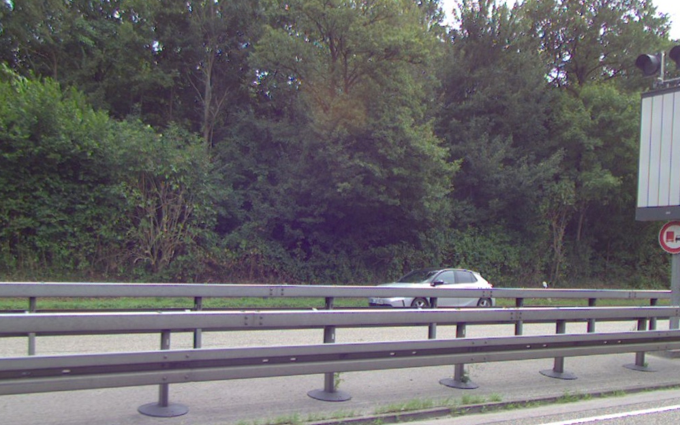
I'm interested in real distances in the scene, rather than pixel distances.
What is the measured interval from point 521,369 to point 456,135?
89.5 ft

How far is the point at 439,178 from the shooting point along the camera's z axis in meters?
29.2

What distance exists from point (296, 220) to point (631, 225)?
74.4ft

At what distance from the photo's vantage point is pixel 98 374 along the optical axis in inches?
229

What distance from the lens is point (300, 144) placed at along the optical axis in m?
29.7

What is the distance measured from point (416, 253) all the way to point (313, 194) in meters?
6.16

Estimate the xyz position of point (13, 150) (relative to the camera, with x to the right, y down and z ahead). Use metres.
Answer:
(-10.27, -1.86, 20.68)

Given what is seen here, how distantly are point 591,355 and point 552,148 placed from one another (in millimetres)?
23523

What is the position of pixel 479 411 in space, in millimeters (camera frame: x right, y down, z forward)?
(1552, 2128, 7439)

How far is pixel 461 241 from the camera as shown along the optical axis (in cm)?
3244

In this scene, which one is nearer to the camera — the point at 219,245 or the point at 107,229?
the point at 107,229

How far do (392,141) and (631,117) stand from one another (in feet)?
45.1

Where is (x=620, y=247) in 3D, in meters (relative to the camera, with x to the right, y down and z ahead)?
(16.41, 2.06, 40.59)

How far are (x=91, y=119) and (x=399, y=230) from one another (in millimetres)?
14861

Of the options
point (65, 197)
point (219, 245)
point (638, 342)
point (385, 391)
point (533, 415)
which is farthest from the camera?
point (219, 245)

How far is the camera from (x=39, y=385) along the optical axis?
17.9ft

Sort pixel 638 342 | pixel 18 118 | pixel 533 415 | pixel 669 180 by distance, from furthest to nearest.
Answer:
pixel 18 118, pixel 669 180, pixel 638 342, pixel 533 415

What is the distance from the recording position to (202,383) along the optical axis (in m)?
7.40

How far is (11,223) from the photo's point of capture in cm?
2095

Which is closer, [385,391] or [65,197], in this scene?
[385,391]

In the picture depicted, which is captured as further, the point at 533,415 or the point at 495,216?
the point at 495,216

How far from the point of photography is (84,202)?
22439 mm

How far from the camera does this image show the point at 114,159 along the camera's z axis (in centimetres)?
2370
